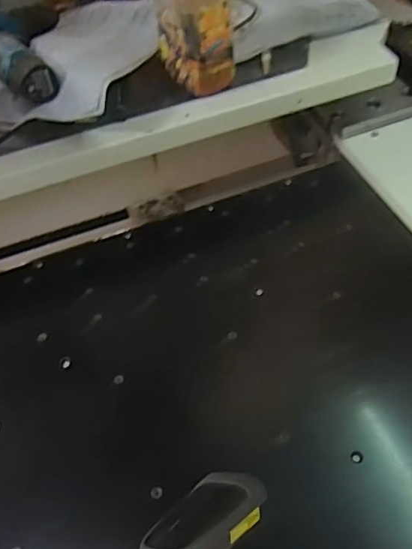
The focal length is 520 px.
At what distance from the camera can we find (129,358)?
2.031 feet

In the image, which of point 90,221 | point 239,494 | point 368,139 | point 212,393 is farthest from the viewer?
point 90,221

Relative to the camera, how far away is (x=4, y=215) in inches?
51.14

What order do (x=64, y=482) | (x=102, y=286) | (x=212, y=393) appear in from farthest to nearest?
1. (x=102, y=286)
2. (x=212, y=393)
3. (x=64, y=482)

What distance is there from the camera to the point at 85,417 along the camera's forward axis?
578 mm

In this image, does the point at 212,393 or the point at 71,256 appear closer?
the point at 212,393

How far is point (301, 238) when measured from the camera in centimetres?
71.8

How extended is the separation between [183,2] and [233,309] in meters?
0.35

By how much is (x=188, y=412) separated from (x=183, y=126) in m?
0.35

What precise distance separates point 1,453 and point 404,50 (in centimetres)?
89.1

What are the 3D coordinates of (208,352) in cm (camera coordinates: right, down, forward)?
(0.3, 9.7, 63.7)

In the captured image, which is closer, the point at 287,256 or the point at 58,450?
the point at 58,450

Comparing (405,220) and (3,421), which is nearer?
(3,421)

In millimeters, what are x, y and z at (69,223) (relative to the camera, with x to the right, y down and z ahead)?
(-344, -126, 1368)

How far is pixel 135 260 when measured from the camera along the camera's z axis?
28.10 inches

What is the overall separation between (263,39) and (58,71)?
0.29 metres

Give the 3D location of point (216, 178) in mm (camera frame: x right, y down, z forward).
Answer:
(24, -199, 1120)

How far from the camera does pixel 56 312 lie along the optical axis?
2.207ft

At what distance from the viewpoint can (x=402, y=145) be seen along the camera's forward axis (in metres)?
0.79

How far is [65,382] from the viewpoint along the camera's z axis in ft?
1.99

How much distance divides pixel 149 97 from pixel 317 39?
0.844ft

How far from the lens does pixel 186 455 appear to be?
0.59m

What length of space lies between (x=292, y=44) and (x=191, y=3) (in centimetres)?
20.2
